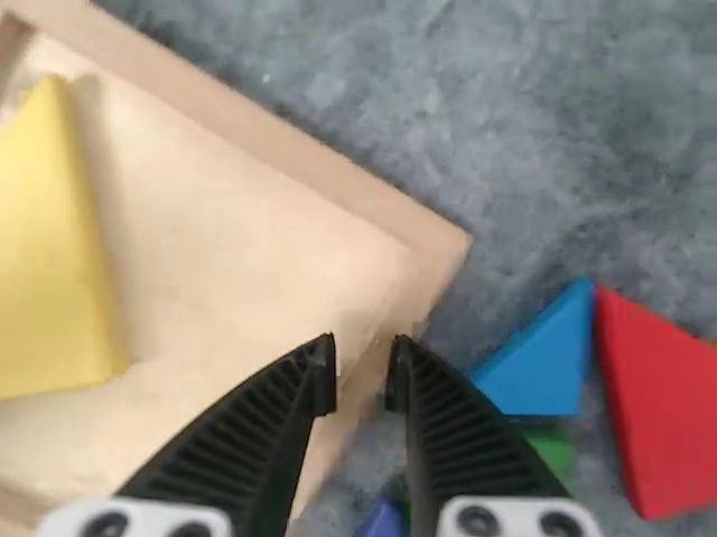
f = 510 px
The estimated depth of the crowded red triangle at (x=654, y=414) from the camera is 12.6 centimeters.
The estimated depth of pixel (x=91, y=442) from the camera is 13.8 centimeters.
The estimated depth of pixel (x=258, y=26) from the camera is 11.4 centimeters.
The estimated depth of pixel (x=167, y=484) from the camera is 8.0 centimeters.
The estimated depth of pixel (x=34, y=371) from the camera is 12.7 centimeters.
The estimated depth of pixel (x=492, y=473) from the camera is 8.1 centimeters.
